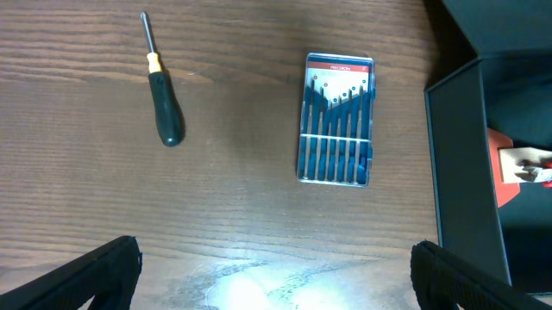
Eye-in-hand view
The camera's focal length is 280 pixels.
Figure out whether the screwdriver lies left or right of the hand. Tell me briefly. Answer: Should be left.
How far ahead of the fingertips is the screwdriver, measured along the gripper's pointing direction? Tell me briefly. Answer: Roughly 18.7 cm ahead of the tips.
